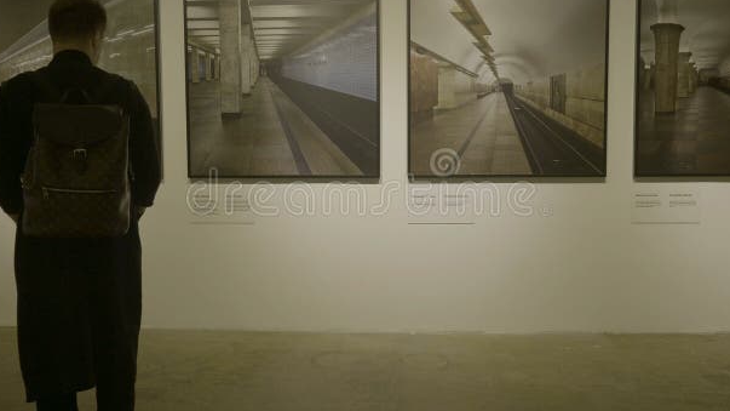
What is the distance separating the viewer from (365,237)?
15.2ft

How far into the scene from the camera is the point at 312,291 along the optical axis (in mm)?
4679

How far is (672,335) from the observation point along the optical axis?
455cm

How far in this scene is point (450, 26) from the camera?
14.4 ft

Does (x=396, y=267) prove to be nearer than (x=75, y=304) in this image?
No

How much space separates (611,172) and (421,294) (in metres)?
1.37

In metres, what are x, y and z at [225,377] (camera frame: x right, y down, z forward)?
(-0.72, 0.89, 3.90)

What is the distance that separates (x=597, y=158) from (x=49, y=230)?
3.19 m

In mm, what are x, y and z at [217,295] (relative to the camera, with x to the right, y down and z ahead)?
(-932, 565, 4718)

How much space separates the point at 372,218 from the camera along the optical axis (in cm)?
461

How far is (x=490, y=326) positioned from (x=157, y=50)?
266 centimetres

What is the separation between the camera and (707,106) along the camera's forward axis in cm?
435

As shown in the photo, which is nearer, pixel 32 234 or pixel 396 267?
pixel 32 234

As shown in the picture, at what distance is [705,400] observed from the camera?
11.6 feet

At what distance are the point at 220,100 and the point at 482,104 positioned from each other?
1588mm

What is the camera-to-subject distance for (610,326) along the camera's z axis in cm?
460

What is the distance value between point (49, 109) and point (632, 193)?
11.1 feet

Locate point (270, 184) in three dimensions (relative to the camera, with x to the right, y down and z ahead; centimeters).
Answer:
(-59, -13, 463)

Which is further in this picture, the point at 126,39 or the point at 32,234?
the point at 126,39

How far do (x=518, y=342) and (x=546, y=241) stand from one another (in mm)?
636

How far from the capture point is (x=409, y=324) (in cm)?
467
